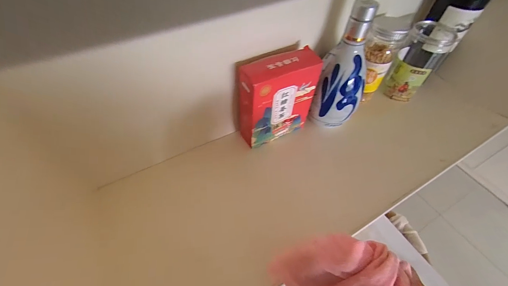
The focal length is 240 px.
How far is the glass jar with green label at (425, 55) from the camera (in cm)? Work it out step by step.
Endpoints: (440, 23), (392, 99)
Real size ≈ 17.4 cm
Size in pixels = √((440 - 392)² + (99 - 23)²) = 90 px
Depth = focal length · real size / size in pixels = 240 · 17.4 / 90 = 46.4 cm
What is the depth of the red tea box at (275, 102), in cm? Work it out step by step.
Endpoints: (308, 46), (250, 146)
Real size ≈ 18.0 cm
Size in pixels = √((308 - 250)² + (146 - 46)²) = 116 px
Depth = focal length · real size / size in pixels = 240 · 18.0 / 116 = 37.2 cm
